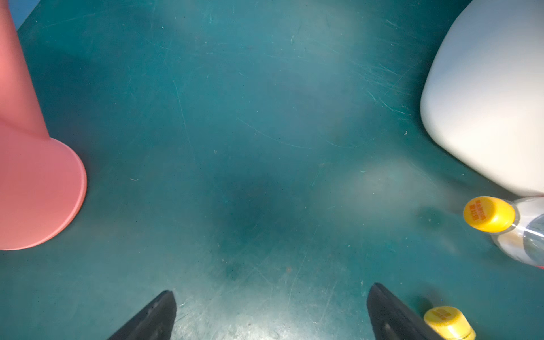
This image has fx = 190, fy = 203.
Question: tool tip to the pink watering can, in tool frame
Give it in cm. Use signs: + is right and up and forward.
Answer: -16.3, 3.4, 6.9

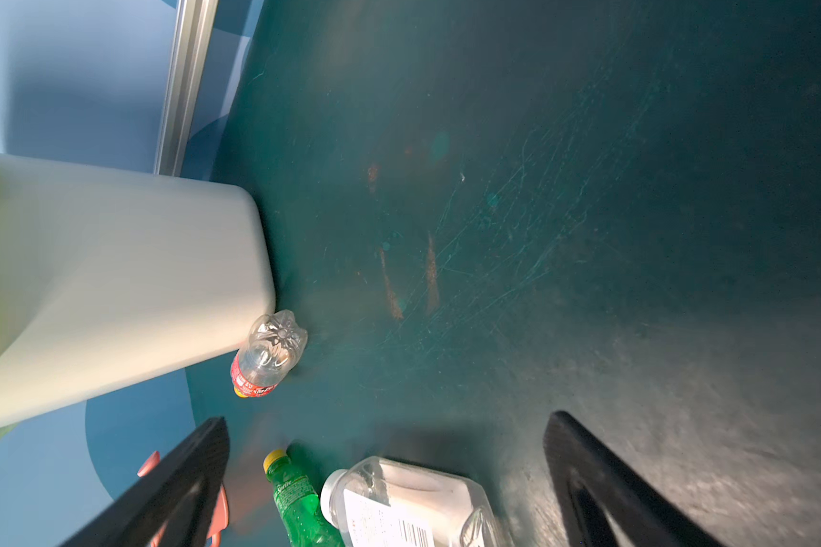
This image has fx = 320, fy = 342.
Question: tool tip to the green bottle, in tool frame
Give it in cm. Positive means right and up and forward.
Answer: -5.8, -28.3, 9.6

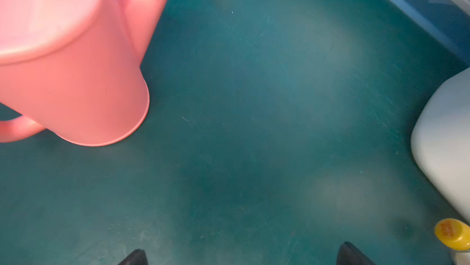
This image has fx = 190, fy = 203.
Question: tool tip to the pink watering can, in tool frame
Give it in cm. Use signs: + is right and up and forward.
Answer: -8.0, 8.9, 3.7

